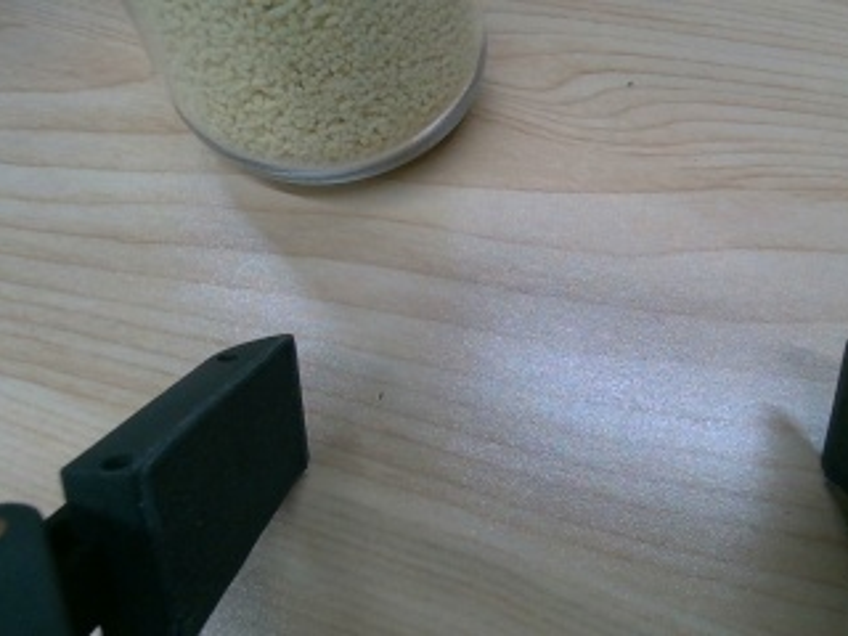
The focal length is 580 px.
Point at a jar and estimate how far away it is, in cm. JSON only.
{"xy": [311, 80], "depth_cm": 8.2}
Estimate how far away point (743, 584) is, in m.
0.075
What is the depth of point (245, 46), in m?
0.078
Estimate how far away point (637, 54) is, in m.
0.125
